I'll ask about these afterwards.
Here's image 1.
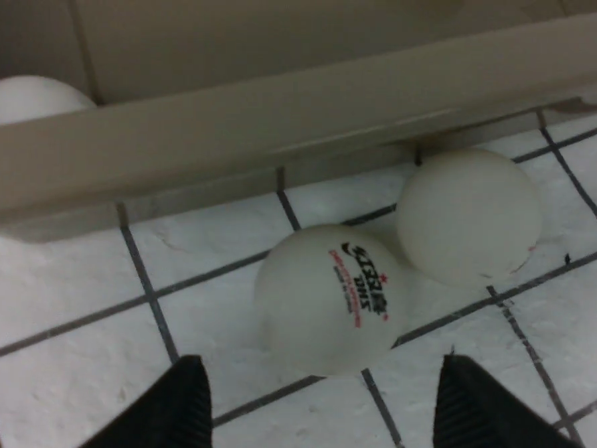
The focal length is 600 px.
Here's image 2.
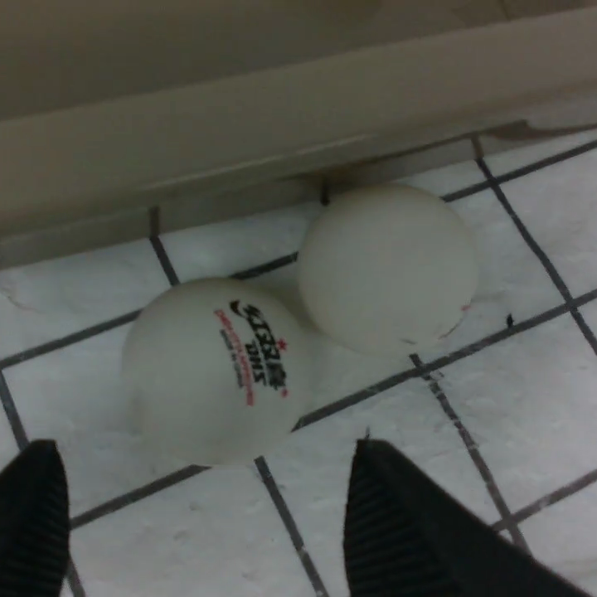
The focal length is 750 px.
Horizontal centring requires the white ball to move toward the left.
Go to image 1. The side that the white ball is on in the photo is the right.
